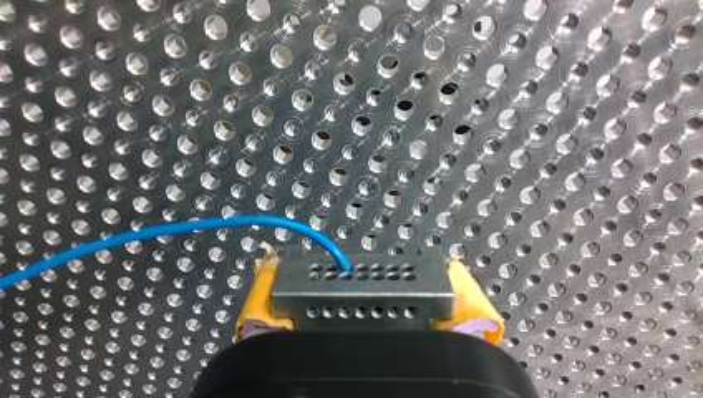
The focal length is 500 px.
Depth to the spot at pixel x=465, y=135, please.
approximately 221 mm
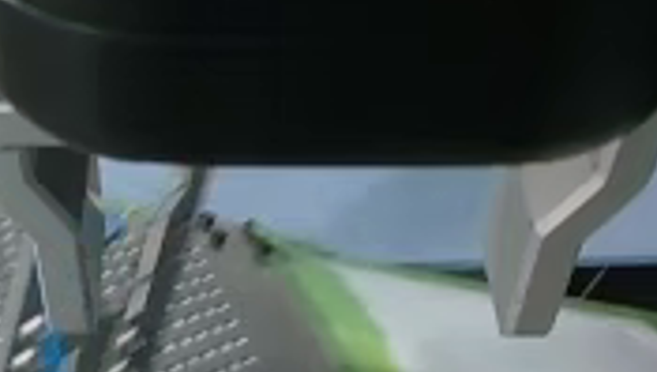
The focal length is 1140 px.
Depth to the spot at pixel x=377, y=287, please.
approximately 690 mm
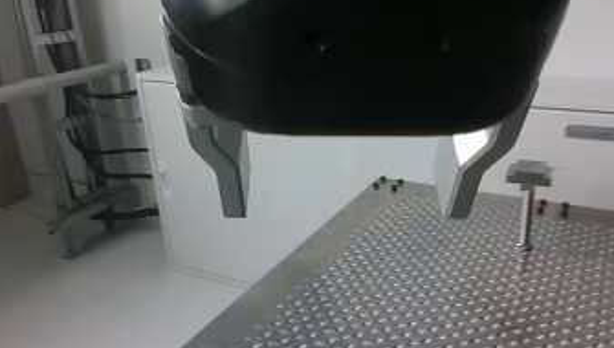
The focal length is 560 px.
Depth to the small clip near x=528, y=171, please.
approximately 603 mm
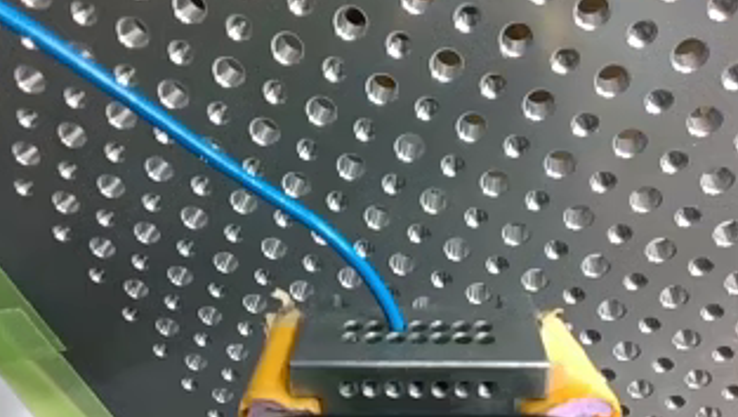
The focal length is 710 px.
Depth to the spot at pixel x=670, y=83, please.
approximately 190 mm
